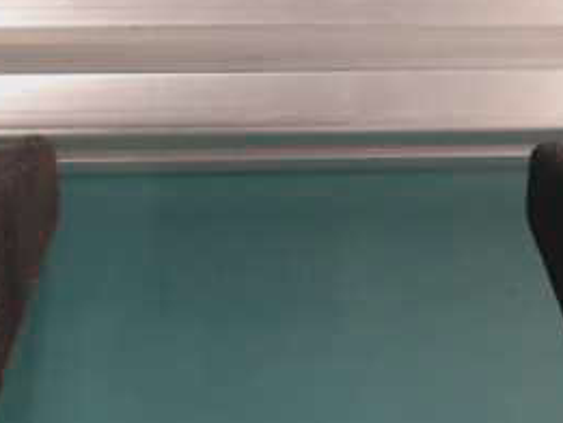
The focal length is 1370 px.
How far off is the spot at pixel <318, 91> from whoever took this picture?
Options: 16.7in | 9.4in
9.4in
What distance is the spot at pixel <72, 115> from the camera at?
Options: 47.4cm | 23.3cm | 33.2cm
23.3cm
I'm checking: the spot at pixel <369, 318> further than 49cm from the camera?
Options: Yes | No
No
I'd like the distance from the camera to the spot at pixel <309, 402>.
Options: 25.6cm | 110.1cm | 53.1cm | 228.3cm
25.6cm
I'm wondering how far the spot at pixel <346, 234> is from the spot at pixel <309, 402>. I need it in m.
0.032m.
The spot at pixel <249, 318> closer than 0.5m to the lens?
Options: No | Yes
Yes
